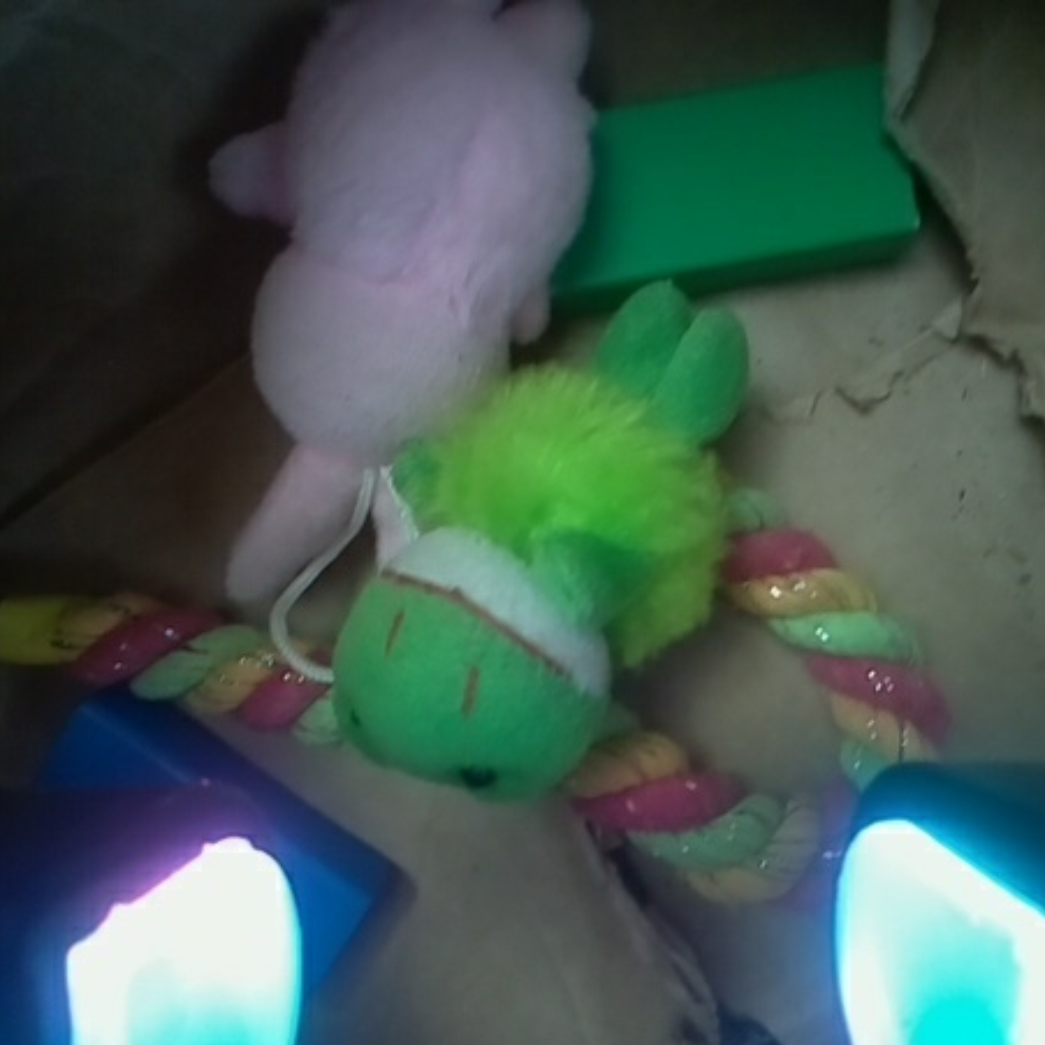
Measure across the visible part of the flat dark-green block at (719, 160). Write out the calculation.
Physical size ≈ 3.1 cm
Edges: (707, 93), (741, 282)
Size in the image = √((741 − 707)² + (282 − 93)²) = 192 px
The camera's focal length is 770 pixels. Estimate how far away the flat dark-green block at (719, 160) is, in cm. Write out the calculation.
Depth = focal length × physical size / size in the image = 770 × 3.1 / 192 = 12.4 cm
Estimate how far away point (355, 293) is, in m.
0.10
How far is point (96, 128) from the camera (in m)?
0.10
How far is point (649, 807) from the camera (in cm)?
12.2
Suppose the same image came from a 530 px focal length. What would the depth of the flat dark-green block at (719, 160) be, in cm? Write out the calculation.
Depth = focal length × physical size / size in the image = 530 × 3.1 / 192 = 8.6 cm
